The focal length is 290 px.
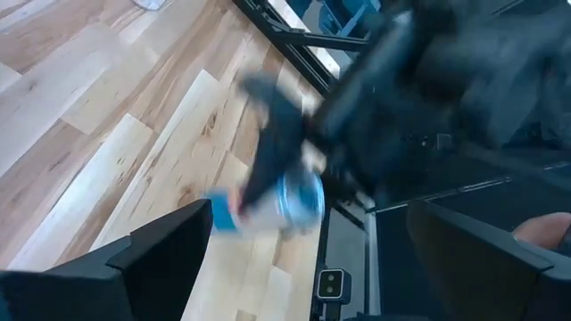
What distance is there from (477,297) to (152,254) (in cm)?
8.2

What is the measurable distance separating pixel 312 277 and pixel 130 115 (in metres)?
0.357

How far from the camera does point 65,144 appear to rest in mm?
278

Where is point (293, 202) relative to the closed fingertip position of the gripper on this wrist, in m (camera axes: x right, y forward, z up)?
(-0.005, 0.127, -0.014)

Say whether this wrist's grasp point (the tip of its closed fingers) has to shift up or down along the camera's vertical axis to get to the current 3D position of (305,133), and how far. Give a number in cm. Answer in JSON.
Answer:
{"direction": "up", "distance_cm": 4.1}

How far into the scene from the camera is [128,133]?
32.7cm

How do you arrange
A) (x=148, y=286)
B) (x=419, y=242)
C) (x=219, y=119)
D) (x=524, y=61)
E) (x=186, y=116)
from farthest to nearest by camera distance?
(x=219, y=119)
(x=186, y=116)
(x=524, y=61)
(x=419, y=242)
(x=148, y=286)

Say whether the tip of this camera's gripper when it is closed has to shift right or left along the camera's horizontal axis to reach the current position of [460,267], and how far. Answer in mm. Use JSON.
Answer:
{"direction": "right", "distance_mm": 38}

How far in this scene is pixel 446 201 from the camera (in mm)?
2075

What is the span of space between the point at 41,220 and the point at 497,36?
37.4 cm

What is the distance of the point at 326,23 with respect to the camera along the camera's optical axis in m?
2.024

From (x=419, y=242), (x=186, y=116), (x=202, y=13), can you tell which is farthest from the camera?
(x=202, y=13)

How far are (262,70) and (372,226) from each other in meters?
2.140

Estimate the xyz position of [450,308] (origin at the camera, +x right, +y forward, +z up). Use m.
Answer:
(0.048, 0.084, -0.043)

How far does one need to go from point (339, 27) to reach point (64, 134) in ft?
6.537

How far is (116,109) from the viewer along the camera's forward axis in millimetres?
325

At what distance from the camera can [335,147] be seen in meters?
0.232

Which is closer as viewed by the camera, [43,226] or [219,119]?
[43,226]

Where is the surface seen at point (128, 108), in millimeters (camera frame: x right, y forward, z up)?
(-186, 336, 64)

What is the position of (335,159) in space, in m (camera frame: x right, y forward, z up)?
(0.040, 0.243, 0.003)

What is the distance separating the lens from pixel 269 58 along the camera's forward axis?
0.589 meters

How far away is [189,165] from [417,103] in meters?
0.277

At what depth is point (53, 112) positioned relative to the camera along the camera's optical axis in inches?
11.00

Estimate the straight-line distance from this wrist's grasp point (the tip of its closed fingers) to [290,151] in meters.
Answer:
0.107

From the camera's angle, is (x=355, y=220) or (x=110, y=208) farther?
(x=355, y=220)

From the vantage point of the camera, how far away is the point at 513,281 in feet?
0.208

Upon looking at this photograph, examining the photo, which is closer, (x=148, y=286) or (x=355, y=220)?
(x=148, y=286)
